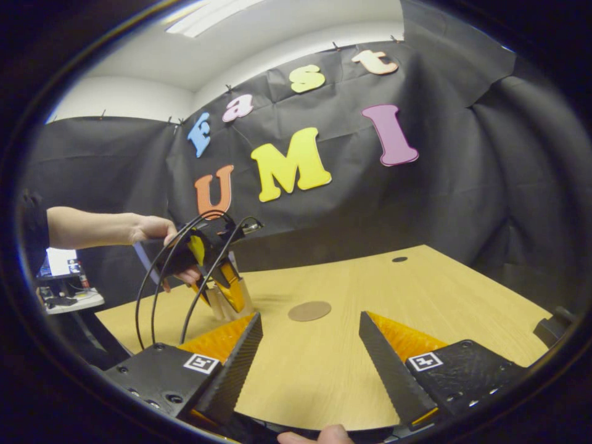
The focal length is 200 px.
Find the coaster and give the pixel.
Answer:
(309, 310)

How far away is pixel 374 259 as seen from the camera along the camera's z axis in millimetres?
643

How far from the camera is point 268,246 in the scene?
902 mm

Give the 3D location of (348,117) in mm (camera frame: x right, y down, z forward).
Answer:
(215, -512, 721)

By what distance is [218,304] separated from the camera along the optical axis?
1.150ft

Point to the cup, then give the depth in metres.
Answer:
[218,306], 0.350 metres

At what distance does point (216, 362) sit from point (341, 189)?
0.736m

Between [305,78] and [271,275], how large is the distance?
1.165 m

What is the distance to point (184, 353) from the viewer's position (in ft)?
0.209

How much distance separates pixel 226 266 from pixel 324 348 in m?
0.223

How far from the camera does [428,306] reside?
9.23 inches

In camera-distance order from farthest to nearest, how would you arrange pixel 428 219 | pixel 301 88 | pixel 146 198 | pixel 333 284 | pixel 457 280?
pixel 146 198 → pixel 301 88 → pixel 428 219 → pixel 333 284 → pixel 457 280

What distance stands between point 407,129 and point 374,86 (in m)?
0.322

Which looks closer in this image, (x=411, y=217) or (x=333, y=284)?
(x=333, y=284)

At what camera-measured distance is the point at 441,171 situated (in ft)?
1.840

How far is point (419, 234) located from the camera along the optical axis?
624 mm

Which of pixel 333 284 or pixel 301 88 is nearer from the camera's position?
pixel 333 284

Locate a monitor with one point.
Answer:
[60,271]

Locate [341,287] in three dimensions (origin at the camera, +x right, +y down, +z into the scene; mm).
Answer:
(110, 182, 451)

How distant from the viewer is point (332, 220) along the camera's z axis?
2.518ft
